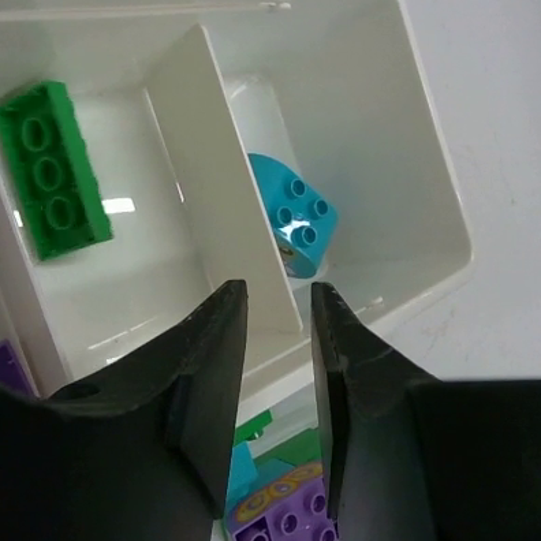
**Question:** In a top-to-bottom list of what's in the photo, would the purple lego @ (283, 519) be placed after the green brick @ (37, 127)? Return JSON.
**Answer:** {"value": "yes"}

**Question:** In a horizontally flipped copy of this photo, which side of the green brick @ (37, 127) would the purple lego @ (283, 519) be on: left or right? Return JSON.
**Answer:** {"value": "left"}

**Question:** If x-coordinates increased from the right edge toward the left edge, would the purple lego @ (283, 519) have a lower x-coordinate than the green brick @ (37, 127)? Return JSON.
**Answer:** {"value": "yes"}

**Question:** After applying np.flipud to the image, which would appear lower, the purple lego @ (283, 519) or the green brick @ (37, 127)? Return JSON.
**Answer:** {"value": "the green brick"}

